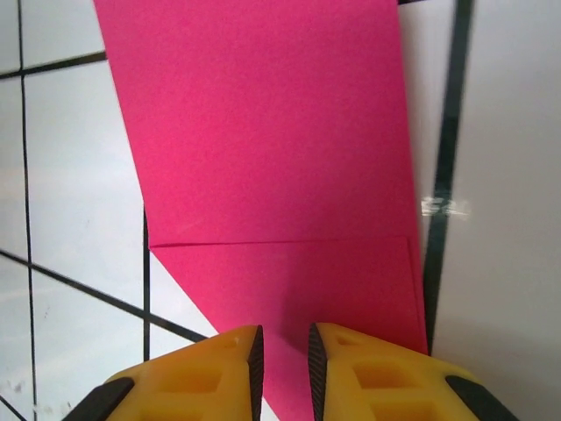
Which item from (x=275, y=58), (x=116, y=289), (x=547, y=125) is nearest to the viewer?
(x=547, y=125)

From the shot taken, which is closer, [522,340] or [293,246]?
[522,340]

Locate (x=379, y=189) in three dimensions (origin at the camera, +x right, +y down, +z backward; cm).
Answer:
(2.3, -0.6, -8.0)

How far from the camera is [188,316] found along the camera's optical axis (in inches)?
4.79

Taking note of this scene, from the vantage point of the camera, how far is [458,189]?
0.07 m

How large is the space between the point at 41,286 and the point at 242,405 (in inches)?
6.66

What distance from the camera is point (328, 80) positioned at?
0.272 ft

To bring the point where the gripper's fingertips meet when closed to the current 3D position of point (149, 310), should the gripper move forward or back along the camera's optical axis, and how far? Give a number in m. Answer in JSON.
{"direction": "forward", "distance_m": 0.040}

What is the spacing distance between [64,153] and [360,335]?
0.15 m

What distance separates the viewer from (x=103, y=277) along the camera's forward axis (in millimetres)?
148

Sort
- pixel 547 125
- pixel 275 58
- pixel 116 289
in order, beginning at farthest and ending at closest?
pixel 116 289, pixel 275 58, pixel 547 125

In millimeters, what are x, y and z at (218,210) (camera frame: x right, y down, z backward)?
(-19, -1, -106)

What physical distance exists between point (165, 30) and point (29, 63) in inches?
4.12

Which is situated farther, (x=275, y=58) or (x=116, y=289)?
(x=116, y=289)

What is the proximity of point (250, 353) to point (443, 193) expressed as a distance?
0.06m

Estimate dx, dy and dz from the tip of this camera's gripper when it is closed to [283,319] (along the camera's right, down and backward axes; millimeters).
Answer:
(-1, -5, -5)

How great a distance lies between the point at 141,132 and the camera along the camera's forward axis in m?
0.12

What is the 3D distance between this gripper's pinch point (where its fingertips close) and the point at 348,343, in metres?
0.02

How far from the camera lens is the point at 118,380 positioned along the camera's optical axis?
6.4cm

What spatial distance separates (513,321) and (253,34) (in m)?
0.09

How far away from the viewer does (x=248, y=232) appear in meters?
0.10

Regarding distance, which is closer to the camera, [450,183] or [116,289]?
[450,183]

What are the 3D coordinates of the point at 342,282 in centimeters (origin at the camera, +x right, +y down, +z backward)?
(1.6, 1.7, -8.6)

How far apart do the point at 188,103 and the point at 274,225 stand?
4.8 cm

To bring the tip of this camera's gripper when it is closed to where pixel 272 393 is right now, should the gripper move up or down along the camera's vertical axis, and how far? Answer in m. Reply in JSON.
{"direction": "down", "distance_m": 0.019}

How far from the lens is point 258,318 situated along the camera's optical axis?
10.3cm

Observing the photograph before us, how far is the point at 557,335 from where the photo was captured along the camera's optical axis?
0.216 ft
